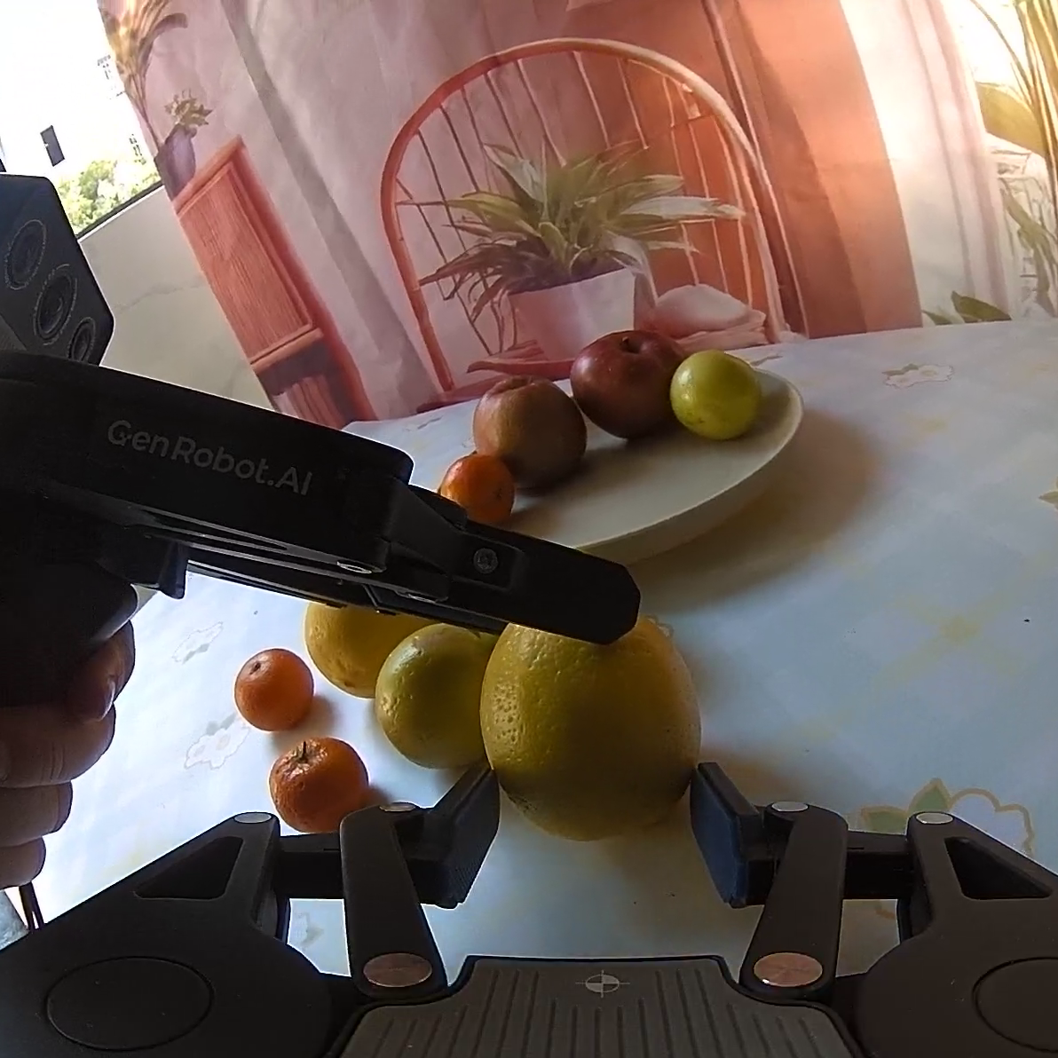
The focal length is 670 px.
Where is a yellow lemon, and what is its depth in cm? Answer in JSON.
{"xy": [588, 730], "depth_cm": 12.9}
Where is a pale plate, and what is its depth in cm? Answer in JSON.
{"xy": [642, 498], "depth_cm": 31.3}
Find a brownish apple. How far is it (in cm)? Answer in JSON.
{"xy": [622, 375], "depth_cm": 33.5}
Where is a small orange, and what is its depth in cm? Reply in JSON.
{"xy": [272, 682], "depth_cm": 26.0}
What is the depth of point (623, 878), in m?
0.164
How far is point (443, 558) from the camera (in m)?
0.121
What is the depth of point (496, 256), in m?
0.598
